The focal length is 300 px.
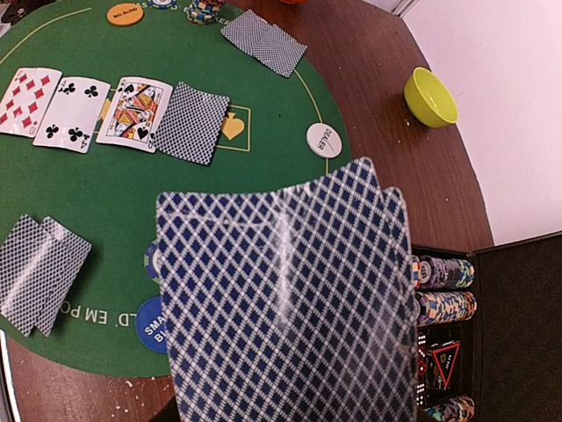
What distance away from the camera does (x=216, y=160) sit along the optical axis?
0.935ft

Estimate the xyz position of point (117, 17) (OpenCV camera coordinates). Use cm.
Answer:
(-21.3, -24.3, 28.3)

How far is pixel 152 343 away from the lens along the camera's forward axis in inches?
8.15

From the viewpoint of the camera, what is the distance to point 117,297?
21.0 cm

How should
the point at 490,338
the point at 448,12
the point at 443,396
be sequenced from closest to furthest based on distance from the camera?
the point at 443,396 → the point at 490,338 → the point at 448,12

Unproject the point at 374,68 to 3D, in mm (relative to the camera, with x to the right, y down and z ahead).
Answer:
(155, -243, 462)

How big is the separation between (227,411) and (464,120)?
2.135 feet

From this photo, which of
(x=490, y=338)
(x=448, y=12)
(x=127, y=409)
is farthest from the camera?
(x=448, y=12)

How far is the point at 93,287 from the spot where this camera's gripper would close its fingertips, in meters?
0.194

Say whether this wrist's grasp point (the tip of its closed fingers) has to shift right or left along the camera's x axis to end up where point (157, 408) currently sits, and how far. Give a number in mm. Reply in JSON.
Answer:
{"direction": "left", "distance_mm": 107}

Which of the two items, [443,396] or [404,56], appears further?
[404,56]

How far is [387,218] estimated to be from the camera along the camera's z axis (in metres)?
0.066

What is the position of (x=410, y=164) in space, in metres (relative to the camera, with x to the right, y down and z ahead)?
(0.186, -0.065, 0.412)

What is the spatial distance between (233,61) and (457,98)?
18.87 inches

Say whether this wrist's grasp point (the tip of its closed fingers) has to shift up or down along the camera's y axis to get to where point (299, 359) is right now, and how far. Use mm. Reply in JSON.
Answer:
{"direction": "up", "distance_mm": 23}

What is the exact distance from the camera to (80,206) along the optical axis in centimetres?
21.8

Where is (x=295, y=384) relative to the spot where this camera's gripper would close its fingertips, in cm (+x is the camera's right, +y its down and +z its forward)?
(0.1, -1.7, -3.6)

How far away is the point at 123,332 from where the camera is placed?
0.203m

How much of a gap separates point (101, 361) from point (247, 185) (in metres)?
0.211

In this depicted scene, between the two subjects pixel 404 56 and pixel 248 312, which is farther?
pixel 404 56

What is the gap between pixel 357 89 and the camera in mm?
419

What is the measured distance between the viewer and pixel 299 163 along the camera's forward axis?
32.5cm

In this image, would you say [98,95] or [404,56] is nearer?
[98,95]

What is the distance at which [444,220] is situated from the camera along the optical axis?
0.411 meters

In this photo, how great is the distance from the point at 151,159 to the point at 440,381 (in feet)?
1.337

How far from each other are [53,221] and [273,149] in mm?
230

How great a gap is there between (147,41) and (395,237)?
0.363 m
